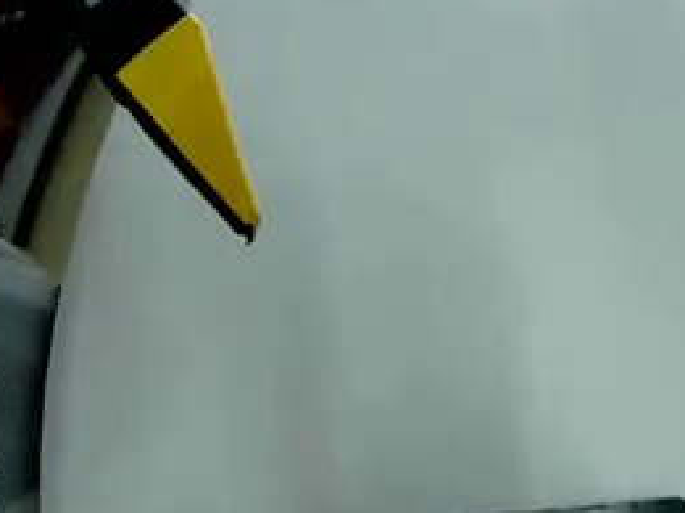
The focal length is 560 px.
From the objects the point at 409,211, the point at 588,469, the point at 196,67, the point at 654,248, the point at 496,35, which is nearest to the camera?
the point at 196,67

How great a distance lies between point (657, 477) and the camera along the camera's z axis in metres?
0.16

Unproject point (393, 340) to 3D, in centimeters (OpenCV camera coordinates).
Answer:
(2.0, 3.3, 21.6)

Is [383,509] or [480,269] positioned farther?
[480,269]

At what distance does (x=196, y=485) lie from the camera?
8.40 inches

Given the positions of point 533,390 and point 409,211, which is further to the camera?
point 409,211

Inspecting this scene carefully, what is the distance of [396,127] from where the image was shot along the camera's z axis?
0.884ft

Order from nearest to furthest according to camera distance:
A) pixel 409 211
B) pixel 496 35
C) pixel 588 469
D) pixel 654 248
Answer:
pixel 588 469, pixel 654 248, pixel 409 211, pixel 496 35

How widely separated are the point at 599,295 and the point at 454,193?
0.08 m

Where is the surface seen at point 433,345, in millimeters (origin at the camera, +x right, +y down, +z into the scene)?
(35, 34, 210)

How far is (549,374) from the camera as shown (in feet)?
0.63

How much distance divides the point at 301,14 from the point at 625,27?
198mm

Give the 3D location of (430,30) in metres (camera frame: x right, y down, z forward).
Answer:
(0.041, -0.131, 0.303)

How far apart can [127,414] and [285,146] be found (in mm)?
148

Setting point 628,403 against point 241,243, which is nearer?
point 628,403

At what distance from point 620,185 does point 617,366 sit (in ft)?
0.28

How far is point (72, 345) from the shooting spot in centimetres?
27.0

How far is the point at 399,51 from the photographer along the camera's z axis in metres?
0.30

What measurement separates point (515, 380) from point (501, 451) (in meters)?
0.03

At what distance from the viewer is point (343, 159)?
0.27 m

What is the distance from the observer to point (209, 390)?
23.1 centimetres

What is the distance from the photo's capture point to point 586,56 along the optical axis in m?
0.27

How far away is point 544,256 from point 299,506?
5.43 inches
